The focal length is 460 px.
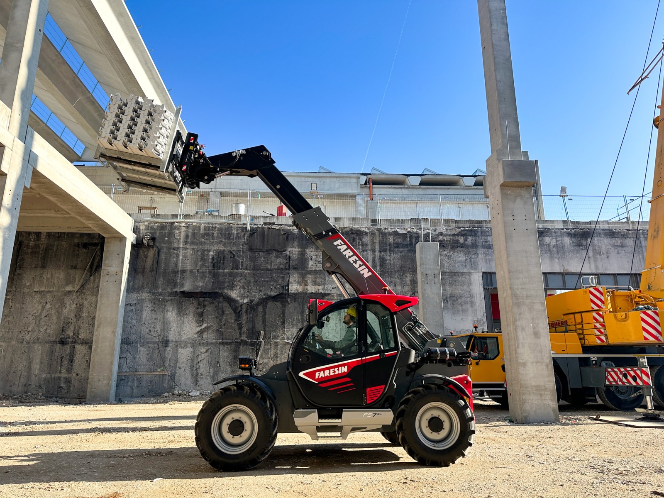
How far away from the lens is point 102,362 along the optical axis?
1551 cm

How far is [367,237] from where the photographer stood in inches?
728

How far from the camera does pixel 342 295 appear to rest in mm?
17703

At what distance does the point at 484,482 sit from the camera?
4945 millimetres

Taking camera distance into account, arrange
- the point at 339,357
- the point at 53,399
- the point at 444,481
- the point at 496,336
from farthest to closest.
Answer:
the point at 53,399
the point at 496,336
the point at 339,357
the point at 444,481

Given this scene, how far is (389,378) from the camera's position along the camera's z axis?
6.09m

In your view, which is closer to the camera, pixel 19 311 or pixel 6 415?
pixel 6 415

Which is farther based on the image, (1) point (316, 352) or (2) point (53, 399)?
(2) point (53, 399)

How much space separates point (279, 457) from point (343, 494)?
7.14 feet

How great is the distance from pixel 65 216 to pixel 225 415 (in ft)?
42.2

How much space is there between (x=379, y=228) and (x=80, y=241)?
37.6 ft

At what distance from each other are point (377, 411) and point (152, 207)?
58.7 ft

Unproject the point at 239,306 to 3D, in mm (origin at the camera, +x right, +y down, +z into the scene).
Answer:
(-3454, 2166, 17219)

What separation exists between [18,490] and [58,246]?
14745mm

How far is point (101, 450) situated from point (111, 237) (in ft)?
36.3

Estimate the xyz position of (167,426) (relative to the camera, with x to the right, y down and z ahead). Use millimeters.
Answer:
(-3603, 3884, 10078)

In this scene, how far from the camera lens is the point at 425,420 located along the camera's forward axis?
5.86 m

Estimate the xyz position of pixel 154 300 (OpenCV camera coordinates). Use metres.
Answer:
(-6.58, 1.90, 17.08)

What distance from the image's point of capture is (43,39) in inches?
585

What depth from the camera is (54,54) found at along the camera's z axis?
15477mm

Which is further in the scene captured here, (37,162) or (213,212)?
(213,212)

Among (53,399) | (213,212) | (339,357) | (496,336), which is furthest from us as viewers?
(213,212)

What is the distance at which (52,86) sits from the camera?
16953 millimetres
